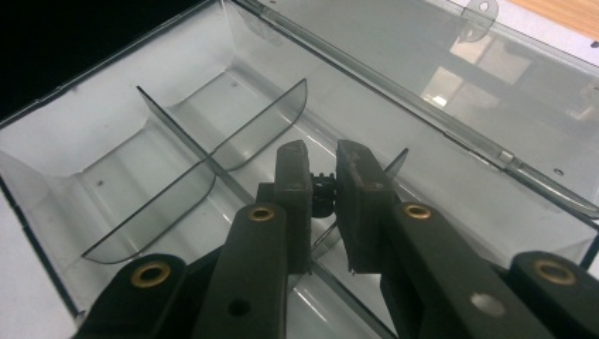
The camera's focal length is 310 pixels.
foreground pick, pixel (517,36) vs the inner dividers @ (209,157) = The inner dividers @ (209,157)
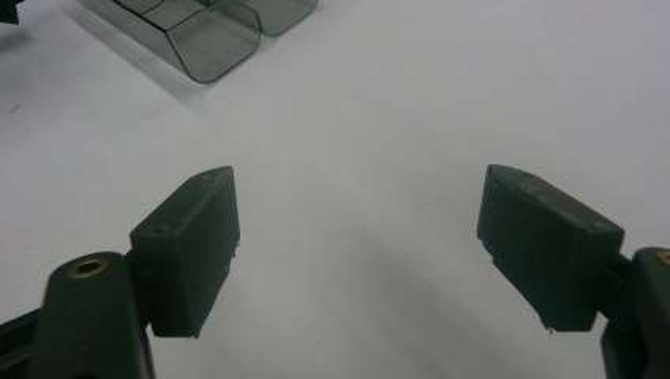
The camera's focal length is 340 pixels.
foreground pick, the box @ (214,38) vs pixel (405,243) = Pixel (405,243)
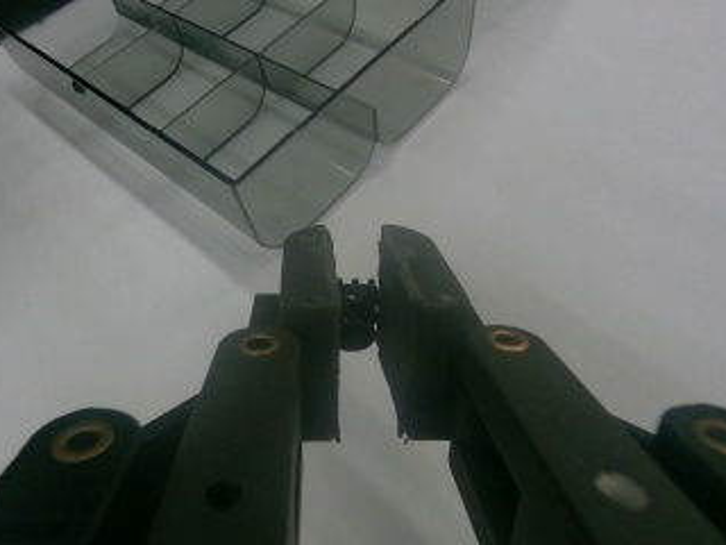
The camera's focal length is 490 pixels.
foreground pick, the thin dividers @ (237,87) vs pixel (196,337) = Pixel (196,337)
